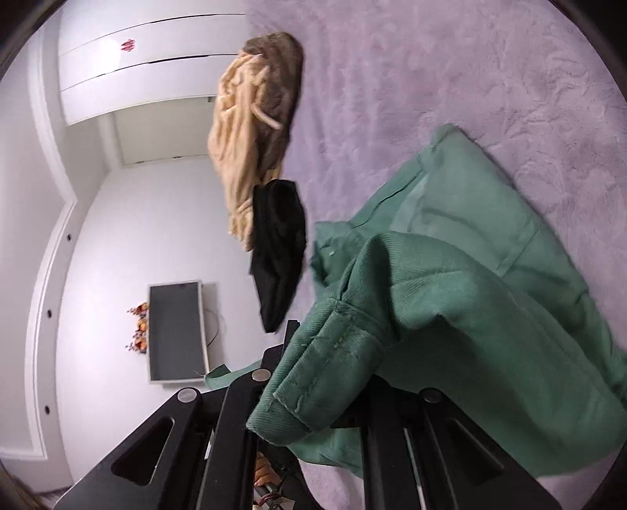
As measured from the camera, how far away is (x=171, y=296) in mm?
1512

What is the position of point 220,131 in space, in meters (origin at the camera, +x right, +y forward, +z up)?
(-0.307, 0.701, 0.469)

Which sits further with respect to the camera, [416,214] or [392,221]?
[392,221]

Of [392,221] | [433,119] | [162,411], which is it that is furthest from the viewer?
[392,221]

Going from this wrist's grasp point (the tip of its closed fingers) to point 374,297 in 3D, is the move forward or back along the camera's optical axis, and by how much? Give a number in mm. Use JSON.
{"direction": "back", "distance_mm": 51}

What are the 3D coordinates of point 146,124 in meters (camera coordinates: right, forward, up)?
(-1.694, 1.761, 1.488)

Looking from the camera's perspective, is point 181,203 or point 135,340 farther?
point 181,203

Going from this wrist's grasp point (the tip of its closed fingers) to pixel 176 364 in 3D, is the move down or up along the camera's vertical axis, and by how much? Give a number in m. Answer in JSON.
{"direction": "down", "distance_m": 0.592}

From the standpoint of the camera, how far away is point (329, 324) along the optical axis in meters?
0.074

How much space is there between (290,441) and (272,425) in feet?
0.034

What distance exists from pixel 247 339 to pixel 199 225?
42.59 inches

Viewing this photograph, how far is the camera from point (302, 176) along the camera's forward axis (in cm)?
48.6

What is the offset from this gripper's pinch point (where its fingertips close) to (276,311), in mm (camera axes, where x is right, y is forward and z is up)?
(-92, 535, -89)

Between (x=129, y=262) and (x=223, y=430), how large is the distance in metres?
2.113

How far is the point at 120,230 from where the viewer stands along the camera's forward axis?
1701mm

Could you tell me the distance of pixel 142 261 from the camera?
1.627 metres

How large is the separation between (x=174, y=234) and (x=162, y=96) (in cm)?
125.5

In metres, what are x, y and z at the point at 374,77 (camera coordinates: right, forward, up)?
(0.083, 0.223, 0.236)

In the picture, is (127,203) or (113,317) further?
(127,203)

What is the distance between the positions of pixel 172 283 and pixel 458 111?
6.006 feet

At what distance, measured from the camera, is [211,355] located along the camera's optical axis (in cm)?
144.2

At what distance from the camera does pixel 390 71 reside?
19.6cm

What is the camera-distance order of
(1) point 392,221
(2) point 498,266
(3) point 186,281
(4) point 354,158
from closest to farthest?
(2) point 498,266 < (1) point 392,221 < (4) point 354,158 < (3) point 186,281

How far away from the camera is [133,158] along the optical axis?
206.3 cm

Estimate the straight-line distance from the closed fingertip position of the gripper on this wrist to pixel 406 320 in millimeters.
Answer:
64

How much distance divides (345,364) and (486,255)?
11.9 cm

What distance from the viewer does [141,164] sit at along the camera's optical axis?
2.193m
